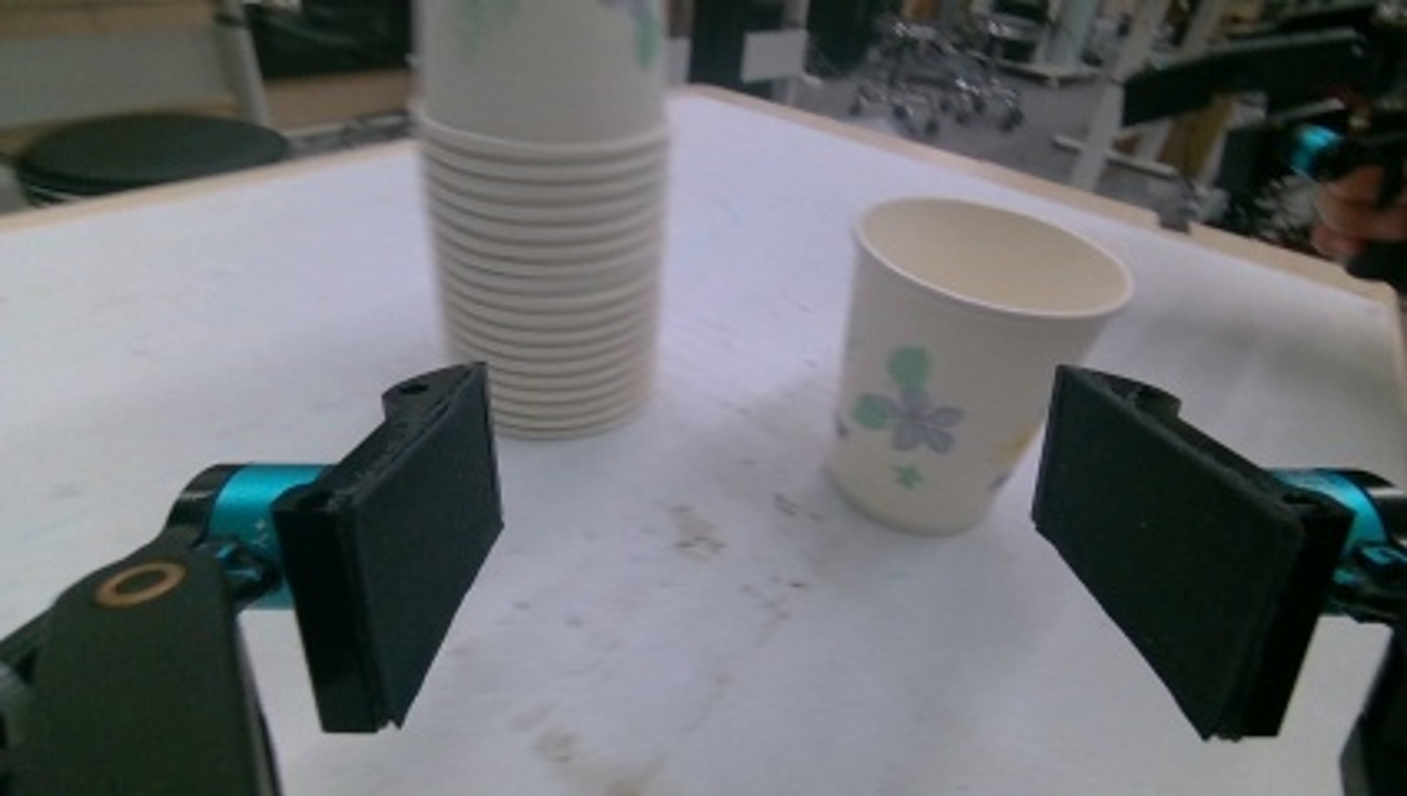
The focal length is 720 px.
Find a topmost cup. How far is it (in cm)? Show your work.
Position in the image: (539, 67)
Edges: (419, 72), (665, 72)
Size in pixels = 665 - 419 = 246 px
Real size ~ 6.3 cm
Distance = focal length * real size / size in pixels = 720 * 6.3 / 246 = 18.4 cm
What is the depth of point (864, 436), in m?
0.207
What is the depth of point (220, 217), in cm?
34.1
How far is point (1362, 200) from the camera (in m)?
0.299
